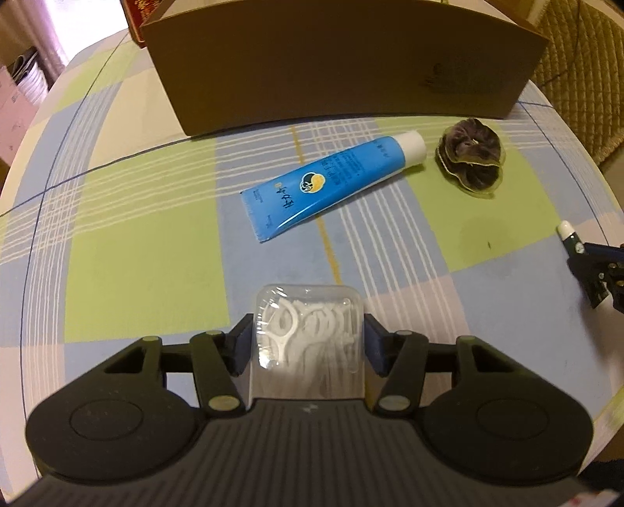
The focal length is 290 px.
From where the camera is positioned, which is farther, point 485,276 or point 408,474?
point 485,276

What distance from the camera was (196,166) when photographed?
0.736 ft

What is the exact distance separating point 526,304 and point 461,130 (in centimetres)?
14.4

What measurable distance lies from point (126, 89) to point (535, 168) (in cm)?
49.2

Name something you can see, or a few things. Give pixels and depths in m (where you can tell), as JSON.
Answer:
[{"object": "blue tube", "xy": [332, 183], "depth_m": 0.197}, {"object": "dark scrunchie", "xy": [470, 155], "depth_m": 0.183}, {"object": "clear floss case", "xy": [309, 339]}, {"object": "desk", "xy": [148, 249], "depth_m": 0.192}]

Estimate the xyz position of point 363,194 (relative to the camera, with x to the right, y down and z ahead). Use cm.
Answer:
(3.9, -4.0, 20.8)

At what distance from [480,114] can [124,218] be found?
1.160ft

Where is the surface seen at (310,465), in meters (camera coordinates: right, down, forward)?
(0.000, 0.039, 0.043)

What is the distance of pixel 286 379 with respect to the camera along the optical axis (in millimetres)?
128

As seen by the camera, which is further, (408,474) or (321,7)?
(321,7)

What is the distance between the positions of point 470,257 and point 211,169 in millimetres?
212

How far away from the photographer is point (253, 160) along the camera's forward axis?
0.737ft

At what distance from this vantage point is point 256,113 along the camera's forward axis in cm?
22.4

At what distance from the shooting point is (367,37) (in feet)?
0.542

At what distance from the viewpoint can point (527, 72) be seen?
0.182 m

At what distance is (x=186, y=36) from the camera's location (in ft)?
0.471

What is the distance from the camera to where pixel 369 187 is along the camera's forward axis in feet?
0.690
